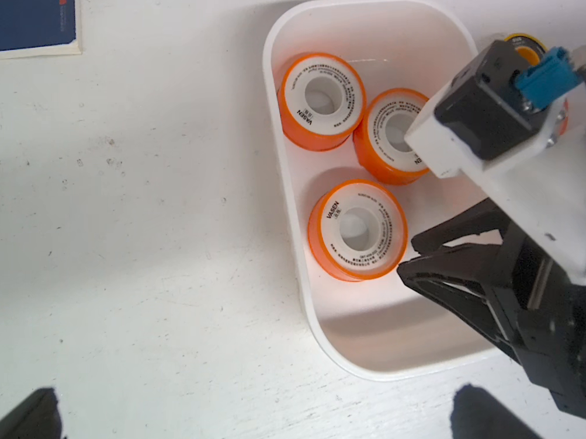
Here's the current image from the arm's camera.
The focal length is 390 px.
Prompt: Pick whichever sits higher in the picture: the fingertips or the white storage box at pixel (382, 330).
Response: the white storage box at pixel (382, 330)

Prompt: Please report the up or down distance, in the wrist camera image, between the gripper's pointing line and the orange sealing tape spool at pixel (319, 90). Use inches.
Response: up 0.4 inches

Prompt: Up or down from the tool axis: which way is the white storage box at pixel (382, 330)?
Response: down

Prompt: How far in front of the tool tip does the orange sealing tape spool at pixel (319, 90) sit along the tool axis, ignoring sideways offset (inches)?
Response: approx. 10.0 inches

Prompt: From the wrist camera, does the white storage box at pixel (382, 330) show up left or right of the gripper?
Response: right

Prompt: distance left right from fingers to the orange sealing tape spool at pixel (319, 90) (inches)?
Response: right 1.6 inches

